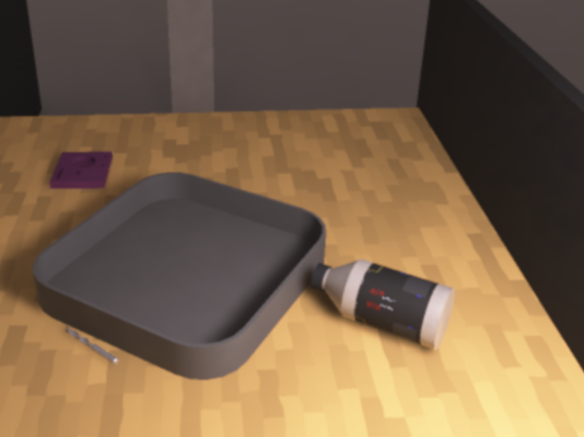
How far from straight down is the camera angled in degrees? 57°.
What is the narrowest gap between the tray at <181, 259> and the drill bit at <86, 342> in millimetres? 5 mm.
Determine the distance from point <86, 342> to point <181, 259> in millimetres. 179 mm.
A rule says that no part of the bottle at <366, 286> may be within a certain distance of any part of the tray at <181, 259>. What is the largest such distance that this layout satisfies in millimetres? 17 mm.
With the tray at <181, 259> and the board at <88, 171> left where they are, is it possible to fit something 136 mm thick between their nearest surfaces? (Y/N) N.
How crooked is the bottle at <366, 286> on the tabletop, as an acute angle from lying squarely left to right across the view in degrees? 26°.
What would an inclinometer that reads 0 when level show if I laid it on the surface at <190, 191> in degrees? 90°.
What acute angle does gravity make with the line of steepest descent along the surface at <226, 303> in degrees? 90°.
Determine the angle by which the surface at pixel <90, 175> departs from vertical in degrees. 89°.
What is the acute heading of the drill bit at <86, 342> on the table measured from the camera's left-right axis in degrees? 35°.
